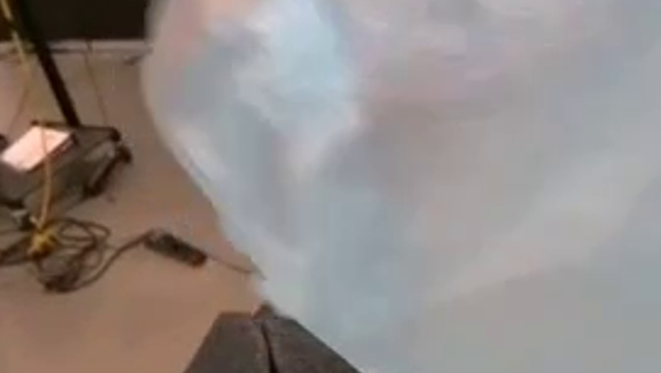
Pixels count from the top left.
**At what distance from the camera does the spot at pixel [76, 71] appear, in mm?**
The spot at pixel [76, 71] sits about 4137 millimetres away.

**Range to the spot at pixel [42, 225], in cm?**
It's about 276.6 centimetres away.

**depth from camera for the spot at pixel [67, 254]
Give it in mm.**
2606 millimetres.

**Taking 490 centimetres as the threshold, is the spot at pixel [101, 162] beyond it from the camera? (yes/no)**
No.

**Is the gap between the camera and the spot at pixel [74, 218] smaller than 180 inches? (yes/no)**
Yes.

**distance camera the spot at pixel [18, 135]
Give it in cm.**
About 322.6 centimetres from the camera.

